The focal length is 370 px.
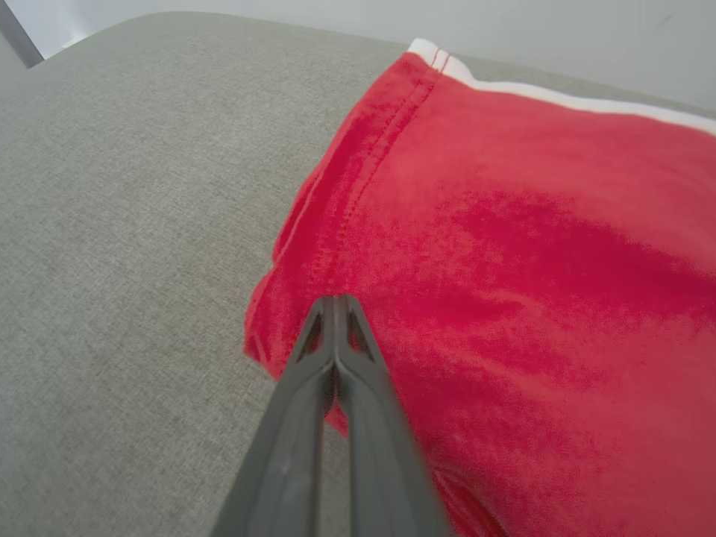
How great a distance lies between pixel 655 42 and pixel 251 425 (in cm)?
48.8

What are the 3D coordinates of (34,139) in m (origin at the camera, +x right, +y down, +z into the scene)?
(-0.242, -0.097, 0.265)

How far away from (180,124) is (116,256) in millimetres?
109

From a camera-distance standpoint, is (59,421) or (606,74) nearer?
(59,421)

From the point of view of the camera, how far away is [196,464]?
122 millimetres

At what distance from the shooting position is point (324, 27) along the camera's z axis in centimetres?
53.8

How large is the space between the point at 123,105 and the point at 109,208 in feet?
0.386

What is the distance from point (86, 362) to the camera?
0.491ft

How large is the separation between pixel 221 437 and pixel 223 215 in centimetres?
10.9

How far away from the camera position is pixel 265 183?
0.650 ft

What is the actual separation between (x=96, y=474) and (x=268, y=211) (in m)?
0.132

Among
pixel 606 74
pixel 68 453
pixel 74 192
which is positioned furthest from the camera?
pixel 606 74

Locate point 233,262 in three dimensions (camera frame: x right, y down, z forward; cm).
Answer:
(-5.8, -0.3, 16.9)

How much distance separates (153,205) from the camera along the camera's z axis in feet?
0.649

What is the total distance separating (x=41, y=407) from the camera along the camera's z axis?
14.2cm

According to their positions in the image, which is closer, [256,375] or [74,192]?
[256,375]

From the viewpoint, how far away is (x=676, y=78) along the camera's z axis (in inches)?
14.26

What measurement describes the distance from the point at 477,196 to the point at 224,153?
16.3 cm

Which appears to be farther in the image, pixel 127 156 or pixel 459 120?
pixel 127 156

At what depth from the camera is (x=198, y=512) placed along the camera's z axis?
0.373ft

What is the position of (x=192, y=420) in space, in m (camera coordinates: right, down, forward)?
(-0.062, 0.057, 0.130)

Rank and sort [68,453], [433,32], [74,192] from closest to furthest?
1. [68,453]
2. [74,192]
3. [433,32]

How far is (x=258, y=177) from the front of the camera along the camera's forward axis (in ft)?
0.659
